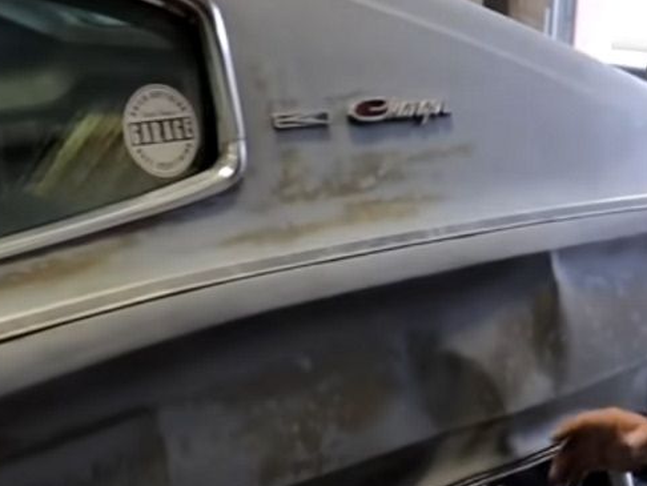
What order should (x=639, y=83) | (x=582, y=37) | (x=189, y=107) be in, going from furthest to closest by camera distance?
(x=582, y=37) → (x=639, y=83) → (x=189, y=107)

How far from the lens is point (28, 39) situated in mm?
2151

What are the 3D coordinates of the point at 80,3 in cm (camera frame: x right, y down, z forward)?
(-31, -30, 219)

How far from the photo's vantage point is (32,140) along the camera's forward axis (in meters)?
2.13

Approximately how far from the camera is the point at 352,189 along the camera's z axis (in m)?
2.36

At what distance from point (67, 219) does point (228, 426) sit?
32 cm

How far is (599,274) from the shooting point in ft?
8.68

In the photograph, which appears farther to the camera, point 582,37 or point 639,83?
point 582,37

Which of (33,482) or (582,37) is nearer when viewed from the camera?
(33,482)

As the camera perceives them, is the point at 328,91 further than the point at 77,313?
Yes

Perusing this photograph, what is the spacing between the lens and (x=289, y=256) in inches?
86.7

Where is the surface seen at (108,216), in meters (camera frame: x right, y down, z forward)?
(-0.26, -0.03, 2.10)

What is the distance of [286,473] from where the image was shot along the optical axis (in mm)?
2161

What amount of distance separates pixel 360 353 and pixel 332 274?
0.38 feet

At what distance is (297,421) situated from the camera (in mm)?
2177

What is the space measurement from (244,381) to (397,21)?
26.1 inches

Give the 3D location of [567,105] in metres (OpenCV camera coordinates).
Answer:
(0.39, -0.22, 2.72)

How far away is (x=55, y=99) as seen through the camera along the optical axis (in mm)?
2174

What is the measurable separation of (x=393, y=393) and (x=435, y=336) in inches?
4.6

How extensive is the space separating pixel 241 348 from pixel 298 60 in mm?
452

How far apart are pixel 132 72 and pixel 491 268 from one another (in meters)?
0.60

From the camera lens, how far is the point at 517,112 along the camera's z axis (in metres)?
2.63

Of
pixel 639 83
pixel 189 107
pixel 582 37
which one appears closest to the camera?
pixel 189 107
